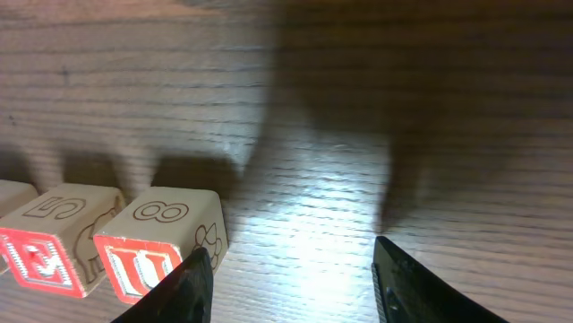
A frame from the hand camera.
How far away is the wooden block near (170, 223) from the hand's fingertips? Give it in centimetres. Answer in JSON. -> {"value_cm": 3.9}
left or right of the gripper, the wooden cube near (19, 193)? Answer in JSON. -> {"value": "left"}
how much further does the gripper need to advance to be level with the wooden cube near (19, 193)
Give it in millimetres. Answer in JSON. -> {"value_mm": 34}
